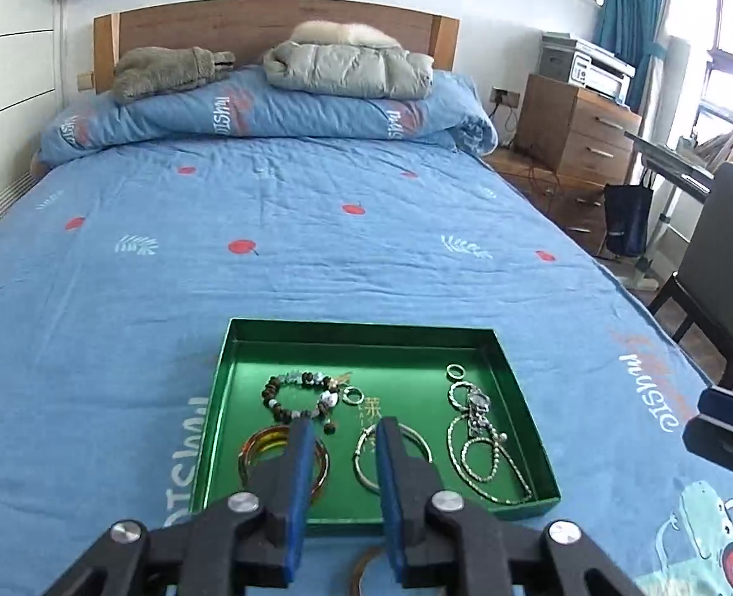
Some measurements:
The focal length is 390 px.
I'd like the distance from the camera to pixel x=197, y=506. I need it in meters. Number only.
0.239

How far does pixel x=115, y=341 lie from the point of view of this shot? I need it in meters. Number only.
0.387

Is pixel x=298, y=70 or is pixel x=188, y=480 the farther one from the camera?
pixel x=298, y=70

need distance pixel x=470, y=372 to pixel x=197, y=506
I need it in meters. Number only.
0.314

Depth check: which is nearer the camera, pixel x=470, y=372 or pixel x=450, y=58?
pixel x=470, y=372

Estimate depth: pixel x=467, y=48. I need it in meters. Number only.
1.526

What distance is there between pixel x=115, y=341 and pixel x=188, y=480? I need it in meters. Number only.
0.211

